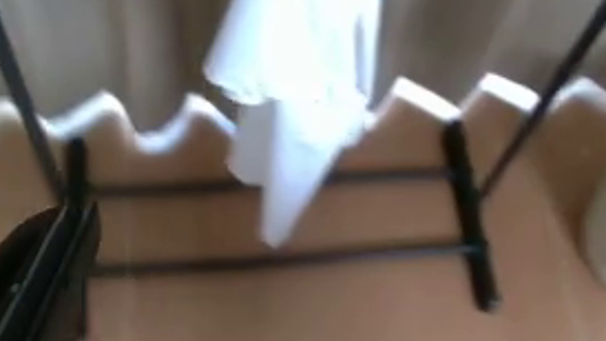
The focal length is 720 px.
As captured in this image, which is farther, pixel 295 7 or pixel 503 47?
pixel 503 47

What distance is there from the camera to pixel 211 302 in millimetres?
1335

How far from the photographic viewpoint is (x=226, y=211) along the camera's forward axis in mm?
1431

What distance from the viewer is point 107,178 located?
1447 millimetres

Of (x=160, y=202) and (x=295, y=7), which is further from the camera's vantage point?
(x=160, y=202)

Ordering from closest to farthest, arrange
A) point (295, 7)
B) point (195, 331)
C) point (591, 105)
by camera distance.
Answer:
1. point (295, 7)
2. point (195, 331)
3. point (591, 105)

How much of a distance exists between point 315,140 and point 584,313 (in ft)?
2.796

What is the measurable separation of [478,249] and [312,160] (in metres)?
0.670

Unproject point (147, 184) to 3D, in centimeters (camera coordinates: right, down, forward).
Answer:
(-30.9, 3.0, 144.1)

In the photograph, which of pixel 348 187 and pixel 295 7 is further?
pixel 348 187

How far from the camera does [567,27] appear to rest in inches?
55.32

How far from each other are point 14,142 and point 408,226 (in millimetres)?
806

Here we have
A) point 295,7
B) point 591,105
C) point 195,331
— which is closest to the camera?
point 295,7

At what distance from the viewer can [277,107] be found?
778 millimetres

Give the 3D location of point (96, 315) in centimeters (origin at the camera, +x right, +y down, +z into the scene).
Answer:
(-37.6, 26.3, 129.8)

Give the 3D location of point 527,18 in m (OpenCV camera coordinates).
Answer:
(0.415, -0.279, 1.385)

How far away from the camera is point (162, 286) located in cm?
134.3

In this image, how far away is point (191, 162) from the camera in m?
1.483

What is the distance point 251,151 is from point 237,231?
479 millimetres

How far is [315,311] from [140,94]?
530 mm

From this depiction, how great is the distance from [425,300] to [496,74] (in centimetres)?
52.1

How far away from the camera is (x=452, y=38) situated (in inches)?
54.69

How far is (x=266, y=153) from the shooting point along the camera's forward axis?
891 mm
